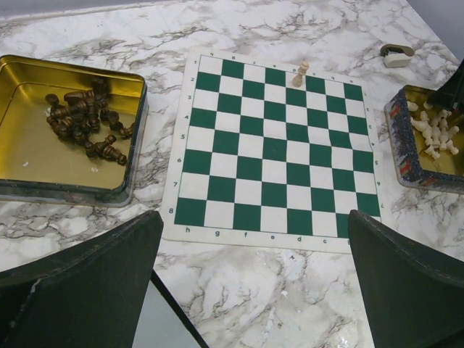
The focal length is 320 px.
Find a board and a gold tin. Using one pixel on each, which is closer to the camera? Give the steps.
Board: at (273, 167), depth ~ 46.6 cm
Gold tin: at (19, 164), depth ~ 37.7 cm
Depths: 37.7 < 46.6
Closer to the camera: gold tin
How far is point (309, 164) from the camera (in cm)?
48.3
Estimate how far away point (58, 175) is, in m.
0.382
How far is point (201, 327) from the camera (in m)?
0.354
